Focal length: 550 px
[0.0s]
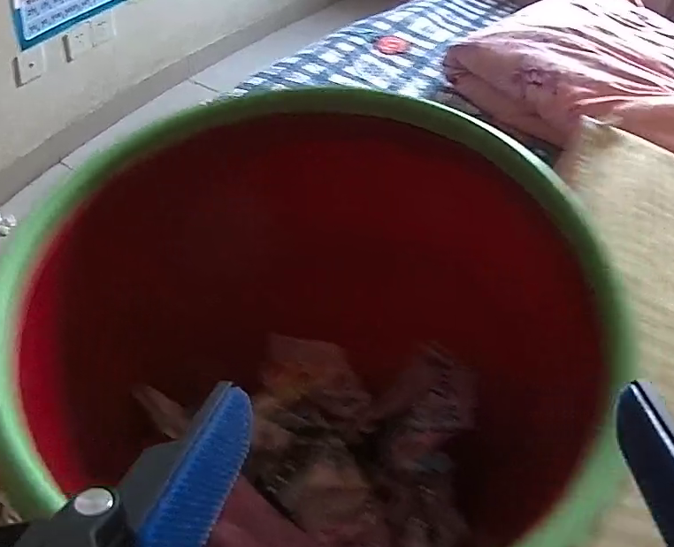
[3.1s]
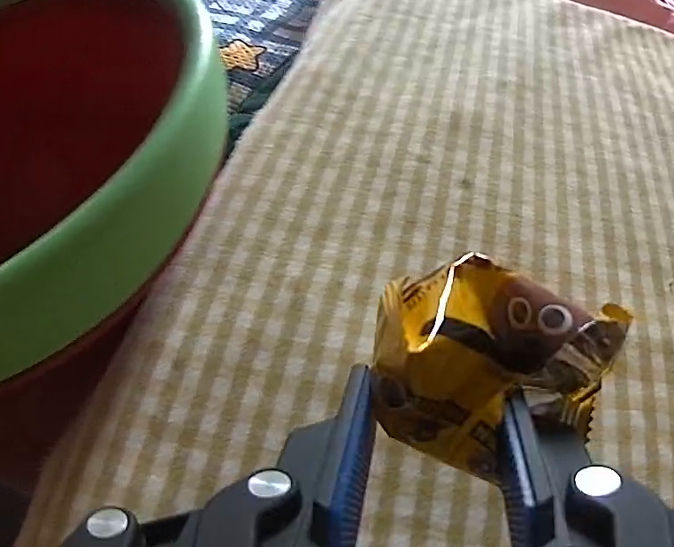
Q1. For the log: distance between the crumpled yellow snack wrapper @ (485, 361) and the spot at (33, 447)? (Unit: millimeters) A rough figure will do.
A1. 151

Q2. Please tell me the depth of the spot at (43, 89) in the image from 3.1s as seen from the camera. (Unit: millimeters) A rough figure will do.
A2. 276

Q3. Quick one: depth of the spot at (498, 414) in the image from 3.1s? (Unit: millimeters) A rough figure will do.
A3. 102

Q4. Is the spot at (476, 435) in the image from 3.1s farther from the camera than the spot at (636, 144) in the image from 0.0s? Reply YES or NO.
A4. NO

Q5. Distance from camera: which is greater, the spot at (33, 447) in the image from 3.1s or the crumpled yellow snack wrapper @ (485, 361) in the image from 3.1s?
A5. spot at (33, 447) in the image from 3.1s

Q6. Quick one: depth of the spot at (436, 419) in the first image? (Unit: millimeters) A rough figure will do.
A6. 304

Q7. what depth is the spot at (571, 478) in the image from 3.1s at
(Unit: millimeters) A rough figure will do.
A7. 75

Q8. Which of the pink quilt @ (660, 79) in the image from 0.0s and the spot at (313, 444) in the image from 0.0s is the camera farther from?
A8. pink quilt @ (660, 79) in the image from 0.0s

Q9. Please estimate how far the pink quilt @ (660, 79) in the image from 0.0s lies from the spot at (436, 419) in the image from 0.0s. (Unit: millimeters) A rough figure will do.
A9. 949

